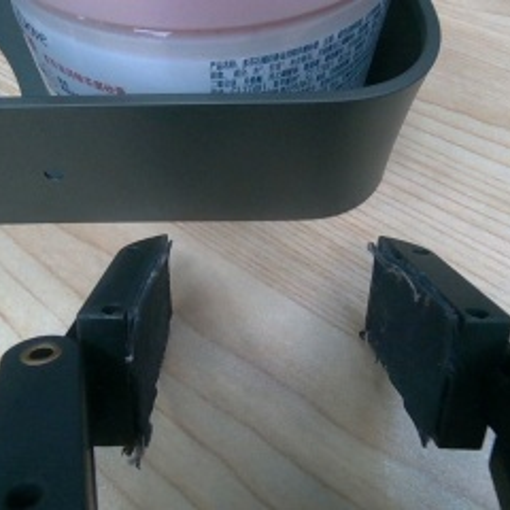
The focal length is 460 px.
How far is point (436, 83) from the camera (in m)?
0.151
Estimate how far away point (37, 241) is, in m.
0.122
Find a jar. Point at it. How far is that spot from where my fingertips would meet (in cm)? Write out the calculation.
Where the fingertips would meet: at (261, 281), depth ≈ 11.2 cm
Jar: at (124, 47), depth ≈ 8.4 cm
Ahead = object depth - fingertip depth = 8.4 - 11.2 = -2.8 cm
Right of the fingertips ≈ -2.7 cm
Down from the fingertips ≈ -4.4 cm
Distance = sqrt(ahead^2 + right^2 + down^2) = sqrt((-2.8)^2 + (-2.7)^2 + (-4.4)^2) = 5.9 cm
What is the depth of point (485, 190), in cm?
12.9
